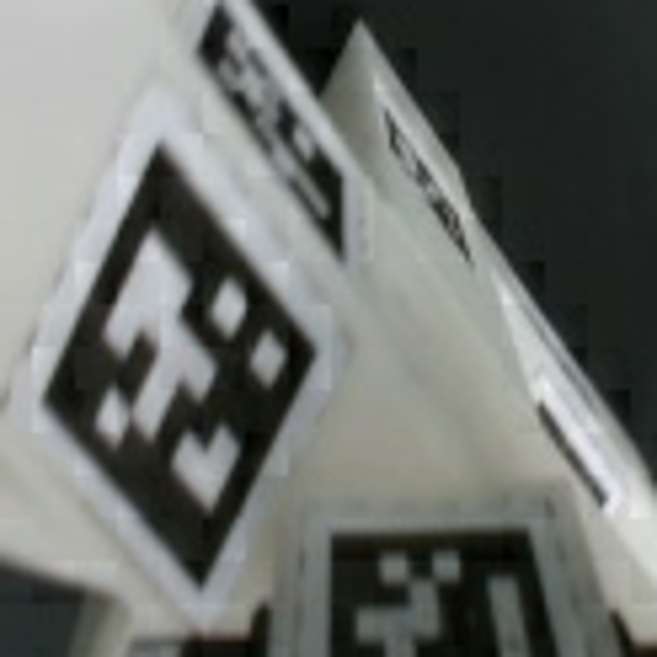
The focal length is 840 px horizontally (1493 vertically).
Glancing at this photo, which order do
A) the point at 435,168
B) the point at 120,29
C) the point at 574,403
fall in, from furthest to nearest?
the point at 574,403, the point at 435,168, the point at 120,29

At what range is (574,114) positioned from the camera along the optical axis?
0.182 meters

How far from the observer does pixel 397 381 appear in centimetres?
9.8

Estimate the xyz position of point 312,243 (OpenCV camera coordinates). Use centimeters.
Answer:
(-0.2, -0.5, 9.4)

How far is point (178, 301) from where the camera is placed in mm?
95

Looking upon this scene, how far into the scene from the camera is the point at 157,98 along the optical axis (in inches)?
3.57

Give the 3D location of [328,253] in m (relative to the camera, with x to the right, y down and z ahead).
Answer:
(0.000, -0.005, 0.095)

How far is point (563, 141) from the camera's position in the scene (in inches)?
7.20

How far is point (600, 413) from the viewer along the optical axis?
192 millimetres

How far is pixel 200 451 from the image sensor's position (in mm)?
99

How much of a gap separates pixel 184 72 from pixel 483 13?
0.102 meters

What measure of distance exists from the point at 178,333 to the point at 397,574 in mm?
30

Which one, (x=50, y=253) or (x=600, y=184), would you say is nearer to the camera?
(x=50, y=253)

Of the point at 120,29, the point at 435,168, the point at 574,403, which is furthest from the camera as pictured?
the point at 574,403

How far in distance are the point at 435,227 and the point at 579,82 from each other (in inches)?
2.21

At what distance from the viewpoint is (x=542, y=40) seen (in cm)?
17.8

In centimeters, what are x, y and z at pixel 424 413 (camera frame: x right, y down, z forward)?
(1.1, 0.6, 9.8)

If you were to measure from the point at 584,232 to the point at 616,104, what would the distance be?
0.058 ft

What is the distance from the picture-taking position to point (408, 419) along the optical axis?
0.098 metres

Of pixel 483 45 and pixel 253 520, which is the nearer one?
pixel 253 520

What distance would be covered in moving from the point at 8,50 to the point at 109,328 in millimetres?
20

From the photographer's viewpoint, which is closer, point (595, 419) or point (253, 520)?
point (253, 520)

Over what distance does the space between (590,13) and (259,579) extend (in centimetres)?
11.3
